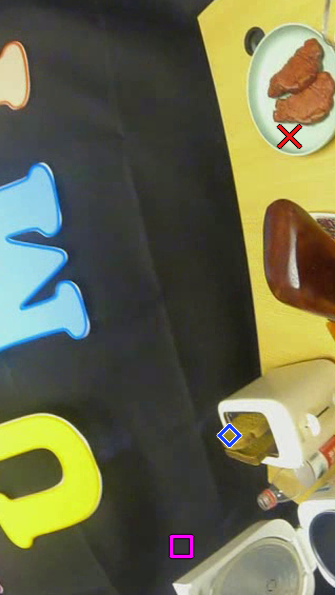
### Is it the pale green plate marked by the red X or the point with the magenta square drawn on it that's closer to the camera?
pale green plate marked by the red X

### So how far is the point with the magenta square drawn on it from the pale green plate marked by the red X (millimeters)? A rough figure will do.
932

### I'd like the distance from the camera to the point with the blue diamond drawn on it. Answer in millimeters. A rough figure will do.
497

